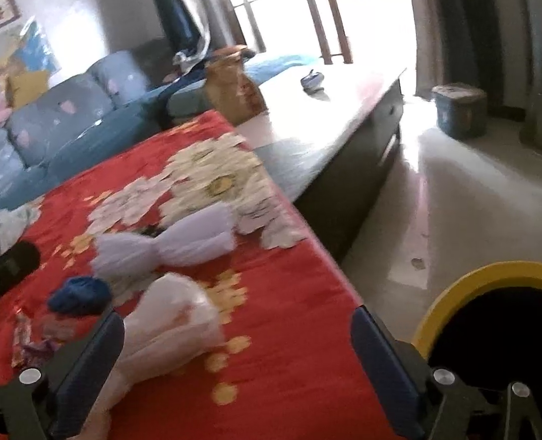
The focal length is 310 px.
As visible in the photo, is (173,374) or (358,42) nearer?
(173,374)

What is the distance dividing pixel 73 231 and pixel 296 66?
1657 mm

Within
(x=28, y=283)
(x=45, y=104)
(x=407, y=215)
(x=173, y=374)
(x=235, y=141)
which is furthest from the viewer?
(x=45, y=104)

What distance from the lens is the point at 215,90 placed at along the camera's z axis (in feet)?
3.306

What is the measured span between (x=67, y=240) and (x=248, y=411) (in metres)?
0.405

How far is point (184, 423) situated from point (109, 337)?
124mm

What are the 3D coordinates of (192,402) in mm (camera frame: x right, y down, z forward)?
(-50, 124, 179)

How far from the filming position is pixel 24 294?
1.074 ft

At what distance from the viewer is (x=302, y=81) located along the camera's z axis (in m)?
1.237

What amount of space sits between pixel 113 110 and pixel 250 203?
2.634 meters

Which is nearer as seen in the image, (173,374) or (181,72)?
(173,374)

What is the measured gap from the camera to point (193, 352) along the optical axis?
0.645 ft

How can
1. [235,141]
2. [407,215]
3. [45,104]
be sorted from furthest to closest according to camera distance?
[45,104] > [407,215] > [235,141]

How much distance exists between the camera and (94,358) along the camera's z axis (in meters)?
0.075

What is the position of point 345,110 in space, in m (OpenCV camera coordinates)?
(0.246, -0.354, 0.950)

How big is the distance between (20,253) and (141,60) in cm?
309.5

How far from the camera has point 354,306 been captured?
0.213m

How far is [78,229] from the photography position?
1.409 feet

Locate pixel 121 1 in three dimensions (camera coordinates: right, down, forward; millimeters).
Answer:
(-1506, -2393, 2440)

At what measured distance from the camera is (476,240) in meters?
0.916

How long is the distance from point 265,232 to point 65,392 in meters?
0.255

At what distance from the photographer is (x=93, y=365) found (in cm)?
7.3

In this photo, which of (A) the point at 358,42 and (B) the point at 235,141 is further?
(A) the point at 358,42
